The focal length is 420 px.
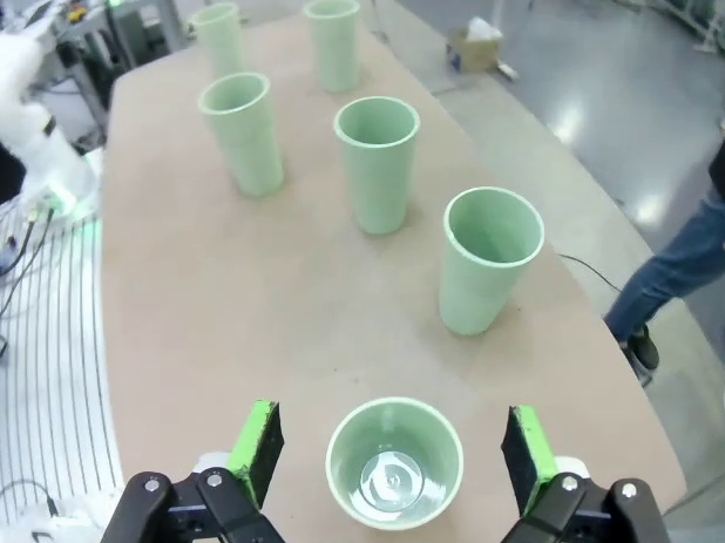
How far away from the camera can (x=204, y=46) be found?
0.663 metres

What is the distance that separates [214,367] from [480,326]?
0.305 m

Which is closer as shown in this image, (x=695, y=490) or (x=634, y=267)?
(x=695, y=490)

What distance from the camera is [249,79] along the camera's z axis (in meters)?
0.500

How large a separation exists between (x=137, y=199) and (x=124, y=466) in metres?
0.416

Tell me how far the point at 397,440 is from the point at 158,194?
52.5cm

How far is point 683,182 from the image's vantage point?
1851 millimetres

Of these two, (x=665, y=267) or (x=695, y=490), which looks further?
(x=695, y=490)

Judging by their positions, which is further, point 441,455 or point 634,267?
point 634,267

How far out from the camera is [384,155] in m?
0.413

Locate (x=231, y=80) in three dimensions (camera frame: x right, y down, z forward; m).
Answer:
(-0.172, -0.254, 0.501)

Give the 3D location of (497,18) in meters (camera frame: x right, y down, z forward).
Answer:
(0.856, -1.628, 2.264)

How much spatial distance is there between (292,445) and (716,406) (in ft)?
5.681

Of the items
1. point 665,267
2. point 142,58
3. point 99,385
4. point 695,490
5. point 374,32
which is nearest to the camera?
point 99,385

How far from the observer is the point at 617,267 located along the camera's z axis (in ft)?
5.163

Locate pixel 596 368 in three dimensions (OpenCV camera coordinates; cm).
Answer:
(27.6, 11.2, 43.4)

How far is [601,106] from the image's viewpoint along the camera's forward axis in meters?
2.192

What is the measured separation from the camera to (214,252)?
21.56 inches

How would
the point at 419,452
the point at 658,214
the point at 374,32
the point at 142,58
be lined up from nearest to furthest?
the point at 419,452, the point at 658,214, the point at 142,58, the point at 374,32

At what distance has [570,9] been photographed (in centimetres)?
301.4

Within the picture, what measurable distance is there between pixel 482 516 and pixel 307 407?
21.7 centimetres

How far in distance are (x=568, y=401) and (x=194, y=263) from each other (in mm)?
500

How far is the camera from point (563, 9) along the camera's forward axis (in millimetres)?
2995
